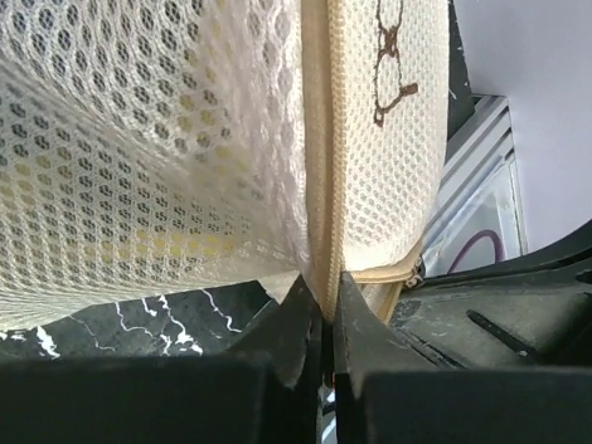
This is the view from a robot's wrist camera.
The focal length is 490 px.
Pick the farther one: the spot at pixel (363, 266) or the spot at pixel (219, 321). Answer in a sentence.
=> The spot at pixel (219, 321), it's more distant.
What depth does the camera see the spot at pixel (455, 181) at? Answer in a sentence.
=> The spot at pixel (455, 181) sits about 0.52 metres away.
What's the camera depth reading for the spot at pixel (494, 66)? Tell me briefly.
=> Somewhere near 0.53 metres.
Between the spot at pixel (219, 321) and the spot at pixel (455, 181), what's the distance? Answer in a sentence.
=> I'd say 0.30 metres.
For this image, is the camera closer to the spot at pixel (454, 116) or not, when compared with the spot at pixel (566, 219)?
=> yes
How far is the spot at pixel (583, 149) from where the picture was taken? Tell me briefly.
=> Close to 0.52 metres.
